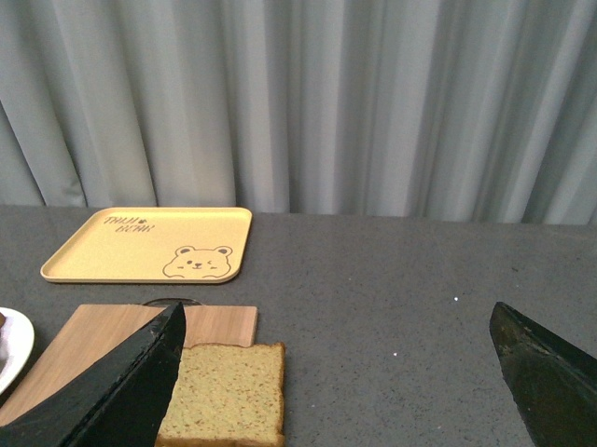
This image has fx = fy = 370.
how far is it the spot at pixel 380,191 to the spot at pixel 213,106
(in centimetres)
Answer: 35.7
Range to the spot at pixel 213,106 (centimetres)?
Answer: 65.6
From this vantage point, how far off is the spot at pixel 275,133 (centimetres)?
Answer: 68.3
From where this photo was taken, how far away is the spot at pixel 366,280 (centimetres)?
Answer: 56.7
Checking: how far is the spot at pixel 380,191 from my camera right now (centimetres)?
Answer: 74.8
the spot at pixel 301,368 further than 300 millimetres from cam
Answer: yes
